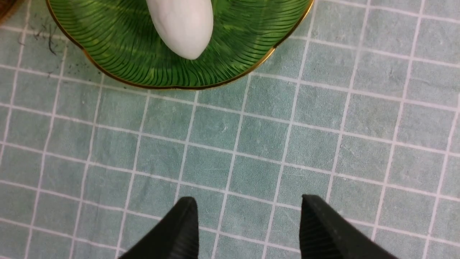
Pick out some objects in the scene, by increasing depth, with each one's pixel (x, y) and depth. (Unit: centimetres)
1. white egg-shaped object: [185, 27], 27.9 cm
2. green leaf-shaped plate: [120, 37], 32.2 cm

